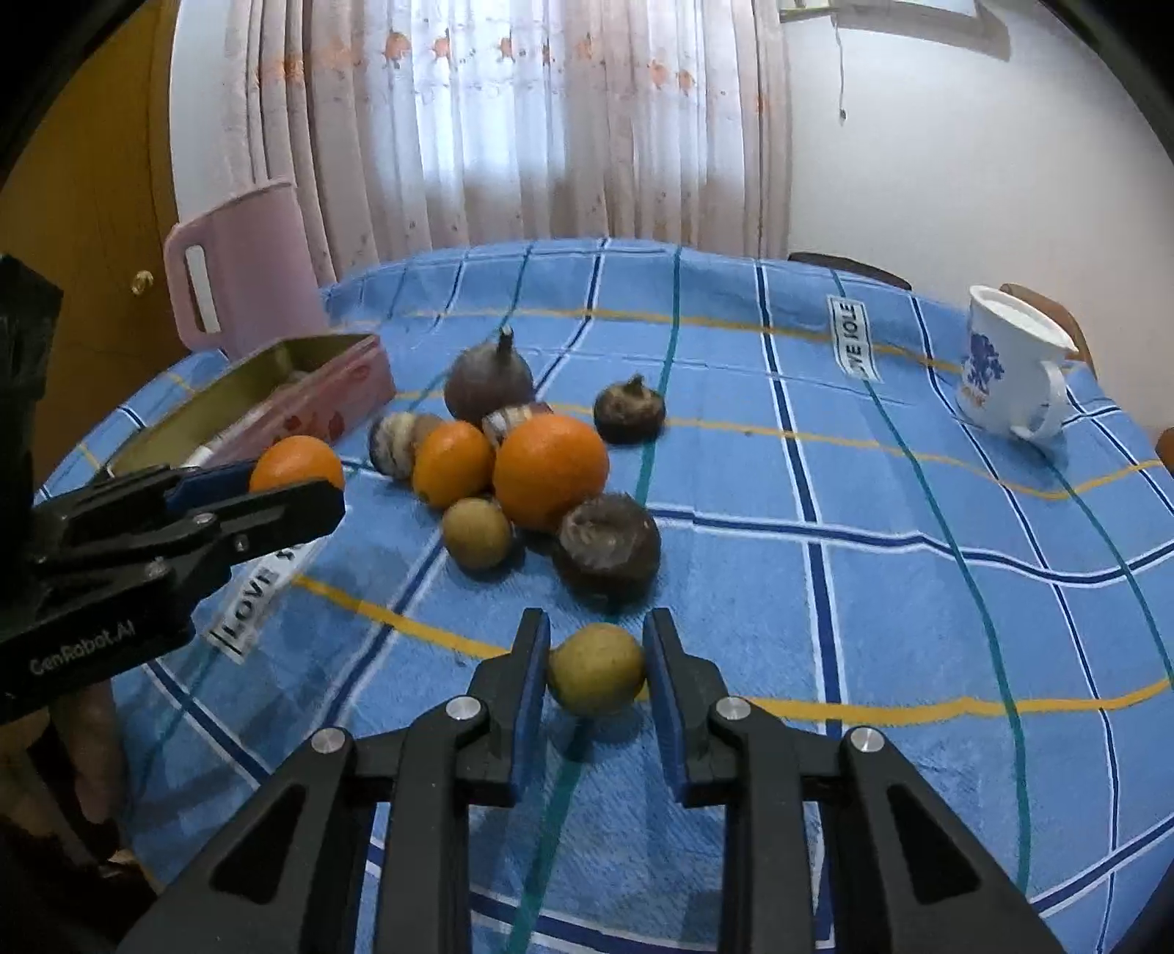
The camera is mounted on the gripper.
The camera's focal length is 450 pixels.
Toward the pink jug in the image: is the small round yellow-brown fruit at x=475, y=528 moved up or down?
Up.

Can you tell whether the pink jug is farther from the camera or closer to it than the big orange at x=552, y=461?
Farther.

The small round yellow-brown fruit at x=475, y=528 is fixed in place; which horizontal direction should the pink jug be shifted to reach it?
Right.

quick one: in the image, would the big orange at x=552, y=461 go down or up to get to the pink jug?
Up.

